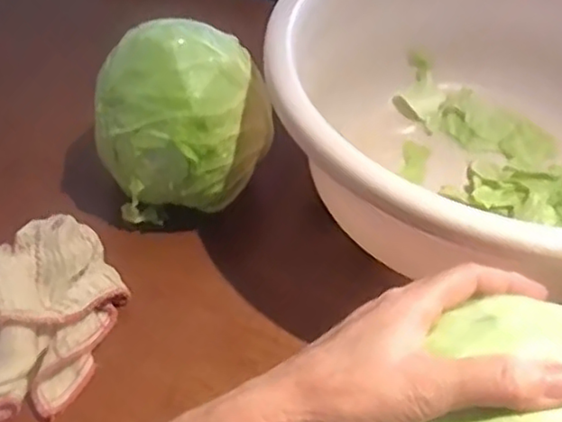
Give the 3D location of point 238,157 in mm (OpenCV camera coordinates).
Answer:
(-32, -37, 474)

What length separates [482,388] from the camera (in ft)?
0.86

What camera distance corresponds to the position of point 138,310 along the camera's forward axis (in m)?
0.45

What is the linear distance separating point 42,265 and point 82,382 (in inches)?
3.39

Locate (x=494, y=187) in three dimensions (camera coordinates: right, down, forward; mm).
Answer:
(159, -15, 535)

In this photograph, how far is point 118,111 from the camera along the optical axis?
1.470ft

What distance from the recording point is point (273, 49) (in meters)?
0.45

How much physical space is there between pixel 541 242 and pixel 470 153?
23.6cm

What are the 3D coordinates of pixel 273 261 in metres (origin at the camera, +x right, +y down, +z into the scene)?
(-0.009, 0.045, 0.572)

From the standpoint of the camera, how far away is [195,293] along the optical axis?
1.533ft

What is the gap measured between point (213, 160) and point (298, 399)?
0.746 ft

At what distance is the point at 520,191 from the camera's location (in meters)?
0.53

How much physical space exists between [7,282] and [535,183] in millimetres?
395

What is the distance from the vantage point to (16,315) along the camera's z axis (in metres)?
0.39

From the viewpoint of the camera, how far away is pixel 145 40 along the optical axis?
450mm

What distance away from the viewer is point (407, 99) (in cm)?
60.8

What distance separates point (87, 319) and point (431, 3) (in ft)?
1.27
